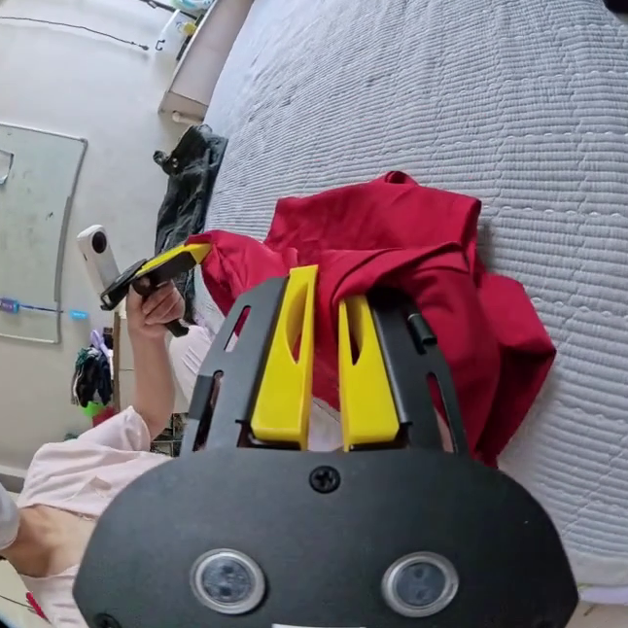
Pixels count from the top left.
How far apart are the spot at (555, 130) and the spot at (436, 40) in real space, point to point?
22cm
For this photo, is the spot at (555, 130) or the spot at (131, 67) closer to the camera?
The spot at (555, 130)
How do the spot at (436, 40) and the spot at (141, 196) compare, which is closer to the camera?
The spot at (436, 40)
